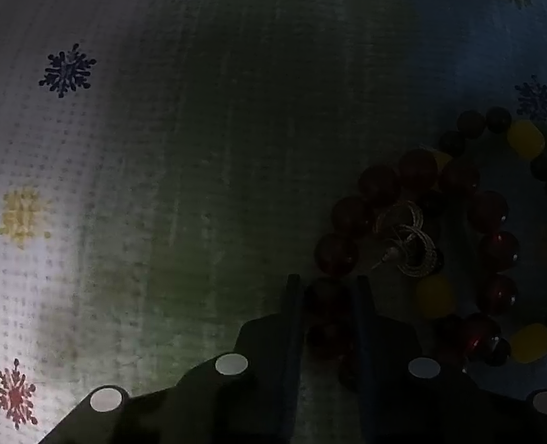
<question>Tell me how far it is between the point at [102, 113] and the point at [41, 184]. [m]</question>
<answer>About 0.033 metres.</answer>
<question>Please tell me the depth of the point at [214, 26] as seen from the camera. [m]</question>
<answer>About 0.141 metres.</answer>
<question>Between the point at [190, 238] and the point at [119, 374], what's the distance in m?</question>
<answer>About 0.046 metres.</answer>
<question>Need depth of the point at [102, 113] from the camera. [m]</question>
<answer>About 0.130 metres.</answer>
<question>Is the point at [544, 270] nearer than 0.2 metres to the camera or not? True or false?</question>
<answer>True.</answer>
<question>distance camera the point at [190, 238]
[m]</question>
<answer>About 0.119 metres.</answer>
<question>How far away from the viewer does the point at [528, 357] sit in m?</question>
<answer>About 0.105 metres.</answer>
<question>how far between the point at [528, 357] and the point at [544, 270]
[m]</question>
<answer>About 0.033 metres.</answer>
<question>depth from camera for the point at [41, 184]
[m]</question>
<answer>About 0.121 metres.</answer>
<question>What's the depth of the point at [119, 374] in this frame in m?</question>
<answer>About 0.106 metres.</answer>
